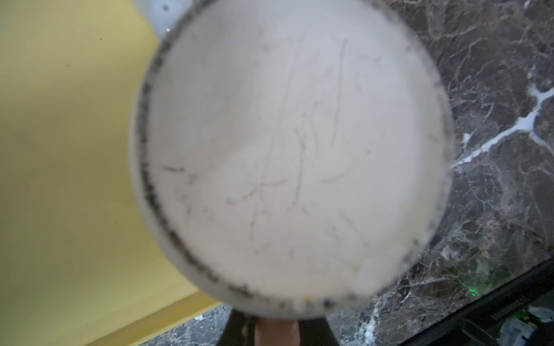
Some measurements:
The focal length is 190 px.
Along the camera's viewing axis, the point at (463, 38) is 15.7 cm out.
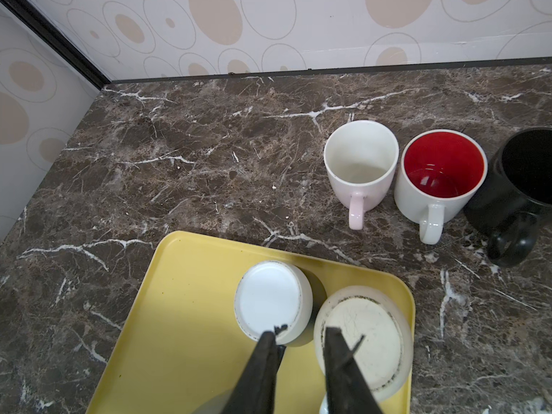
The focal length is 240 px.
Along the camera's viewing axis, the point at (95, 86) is 72.3 cm out.
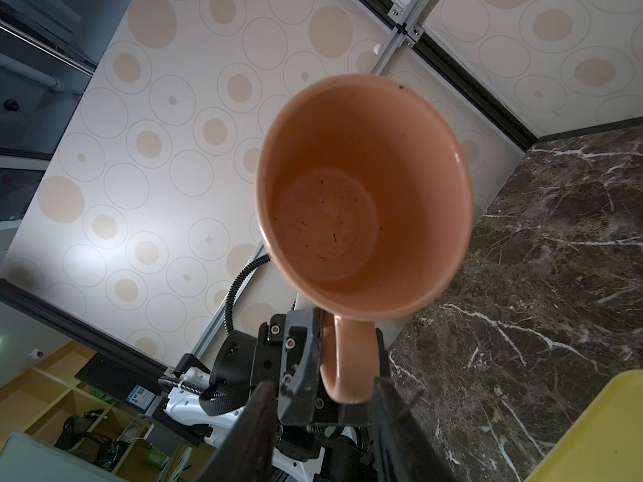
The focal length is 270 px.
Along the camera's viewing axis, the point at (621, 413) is 28.9 cm out.
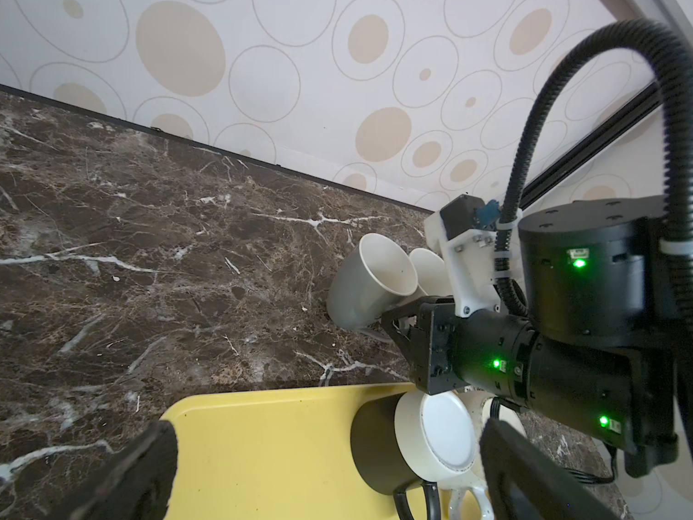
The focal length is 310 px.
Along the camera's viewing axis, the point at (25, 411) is 21.6 cm out.
